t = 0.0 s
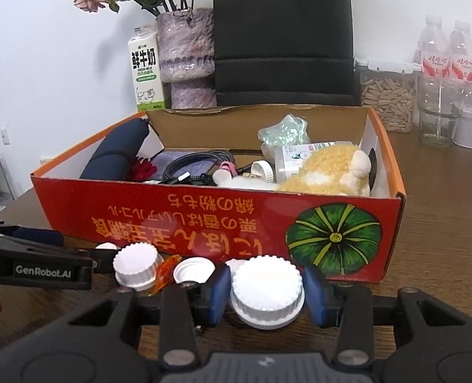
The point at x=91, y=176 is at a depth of 0.276 meters.
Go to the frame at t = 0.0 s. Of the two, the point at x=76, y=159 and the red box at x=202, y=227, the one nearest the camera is the red box at x=202, y=227.
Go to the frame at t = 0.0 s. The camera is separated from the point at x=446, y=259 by 0.189 meters.
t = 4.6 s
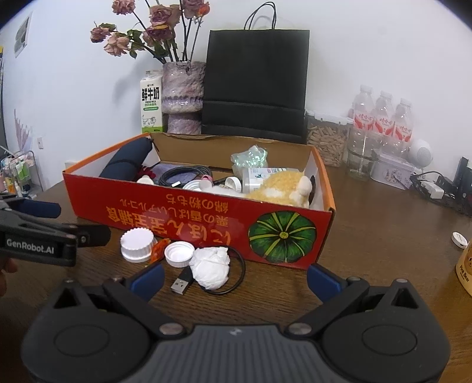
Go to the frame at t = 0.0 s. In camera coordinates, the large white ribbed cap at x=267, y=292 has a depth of 0.128 meters.
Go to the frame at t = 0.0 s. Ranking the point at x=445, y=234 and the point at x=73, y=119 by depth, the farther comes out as the point at x=73, y=119.
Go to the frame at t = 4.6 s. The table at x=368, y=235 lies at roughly 0.261 meters from the camera.
